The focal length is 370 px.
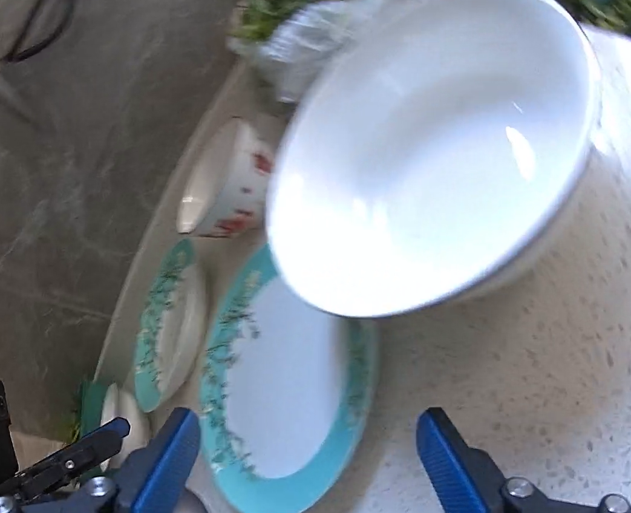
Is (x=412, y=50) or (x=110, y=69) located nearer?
(x=412, y=50)

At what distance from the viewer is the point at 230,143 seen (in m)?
0.322

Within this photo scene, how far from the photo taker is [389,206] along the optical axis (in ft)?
0.640

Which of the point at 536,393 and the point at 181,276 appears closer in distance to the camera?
the point at 536,393

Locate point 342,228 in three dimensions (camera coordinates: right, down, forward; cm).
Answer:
(1.3, -1.3, 17.7)

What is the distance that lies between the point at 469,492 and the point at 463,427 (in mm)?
64

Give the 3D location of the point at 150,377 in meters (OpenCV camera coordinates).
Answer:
(-0.207, 0.145, 0.410)

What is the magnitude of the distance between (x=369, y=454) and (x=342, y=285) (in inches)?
3.27

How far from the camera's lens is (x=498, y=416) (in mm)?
116

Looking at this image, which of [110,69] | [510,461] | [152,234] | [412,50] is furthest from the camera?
[152,234]

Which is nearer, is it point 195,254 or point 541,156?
point 541,156

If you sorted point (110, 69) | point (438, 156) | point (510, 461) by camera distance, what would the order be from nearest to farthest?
point (510, 461), point (438, 156), point (110, 69)

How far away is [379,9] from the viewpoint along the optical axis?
225mm

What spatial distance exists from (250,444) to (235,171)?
7.59 inches

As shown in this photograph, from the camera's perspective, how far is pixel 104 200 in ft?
1.415

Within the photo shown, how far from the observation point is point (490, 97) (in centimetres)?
15.8

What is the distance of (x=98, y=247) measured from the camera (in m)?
0.462

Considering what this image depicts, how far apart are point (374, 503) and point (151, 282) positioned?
1.525ft

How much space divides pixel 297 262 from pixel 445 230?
0.072 meters

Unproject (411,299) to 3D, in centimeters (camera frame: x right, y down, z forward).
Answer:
(2.6, 1.1, 9.7)

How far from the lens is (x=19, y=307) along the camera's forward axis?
45.3 cm

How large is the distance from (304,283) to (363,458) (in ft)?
0.293

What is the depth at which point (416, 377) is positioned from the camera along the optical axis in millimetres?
151
